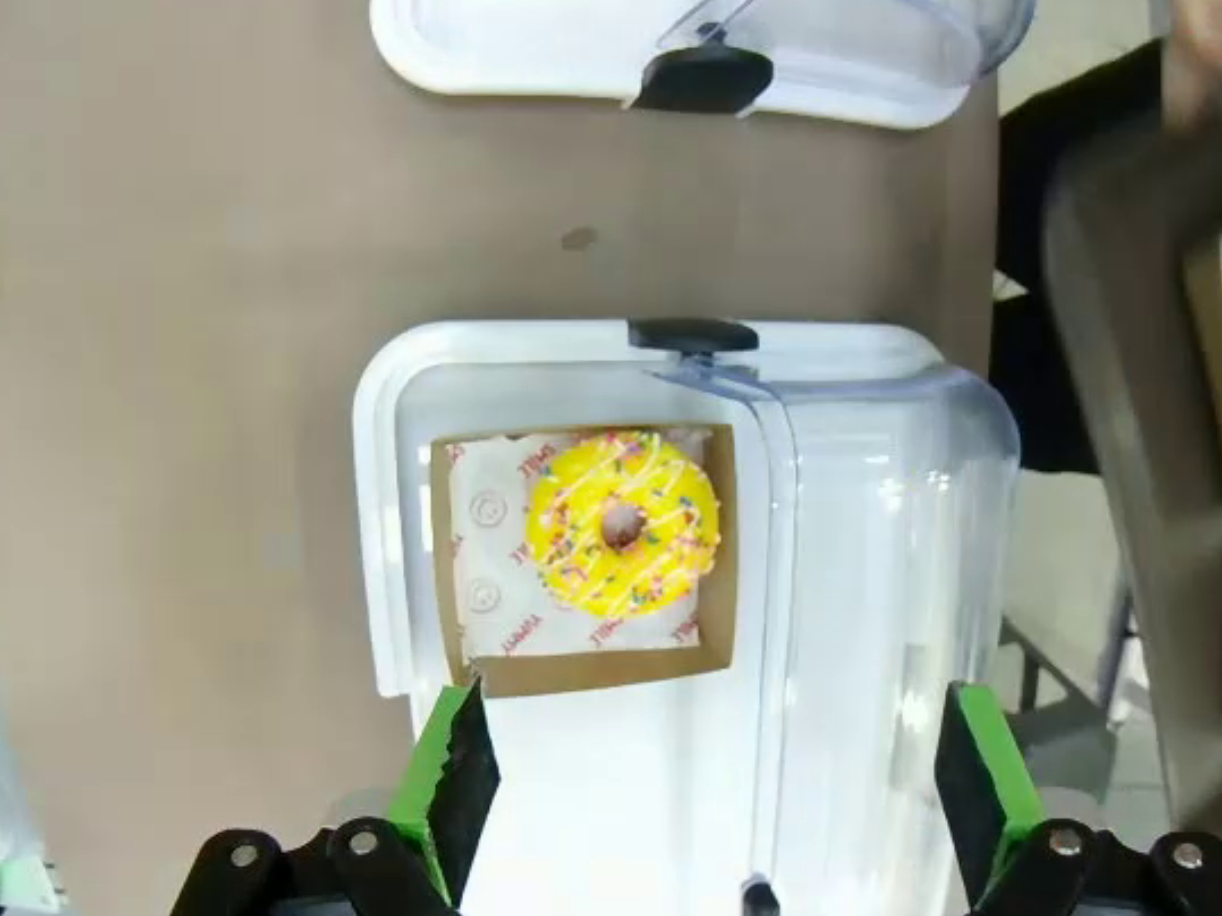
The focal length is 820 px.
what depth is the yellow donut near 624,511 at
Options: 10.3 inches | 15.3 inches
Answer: 15.3 inches
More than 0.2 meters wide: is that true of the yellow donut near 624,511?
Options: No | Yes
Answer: No
